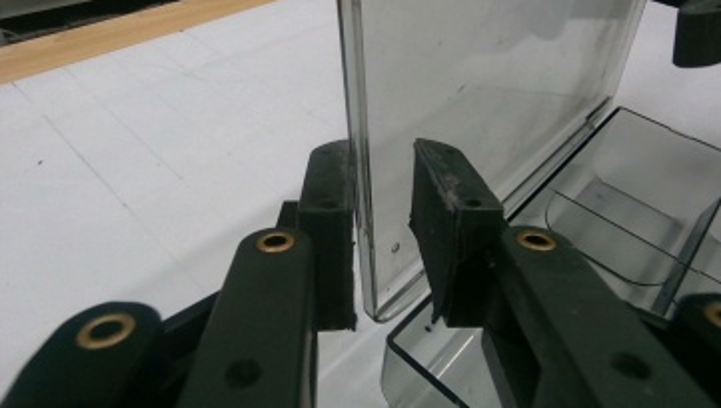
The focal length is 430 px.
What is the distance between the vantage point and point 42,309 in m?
0.170

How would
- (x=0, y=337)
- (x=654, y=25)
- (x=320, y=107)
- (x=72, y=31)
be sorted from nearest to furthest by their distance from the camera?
(x=0, y=337) → (x=320, y=107) → (x=72, y=31) → (x=654, y=25)

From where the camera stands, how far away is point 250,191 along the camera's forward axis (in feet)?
0.732

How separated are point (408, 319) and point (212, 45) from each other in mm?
286

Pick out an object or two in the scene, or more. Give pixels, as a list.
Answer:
- upright lid [496,77]

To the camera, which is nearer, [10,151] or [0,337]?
[0,337]

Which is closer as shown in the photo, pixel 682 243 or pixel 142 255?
pixel 142 255

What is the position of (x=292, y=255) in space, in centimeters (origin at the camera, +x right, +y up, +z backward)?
(-1.1, -0.8, -7.2)

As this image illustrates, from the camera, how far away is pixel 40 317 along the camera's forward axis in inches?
6.60

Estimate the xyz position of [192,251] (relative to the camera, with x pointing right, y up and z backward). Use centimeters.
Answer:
(-7.6, -2.1, -19.5)

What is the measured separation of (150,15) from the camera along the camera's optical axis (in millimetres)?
399

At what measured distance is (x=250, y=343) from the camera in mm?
55

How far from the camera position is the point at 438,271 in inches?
3.49

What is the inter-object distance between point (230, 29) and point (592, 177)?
28.7cm

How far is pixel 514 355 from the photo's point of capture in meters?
0.075

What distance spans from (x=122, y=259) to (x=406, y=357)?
0.450 feet

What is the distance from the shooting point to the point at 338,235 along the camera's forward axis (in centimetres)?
8.1

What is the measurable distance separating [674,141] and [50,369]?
9.73 inches
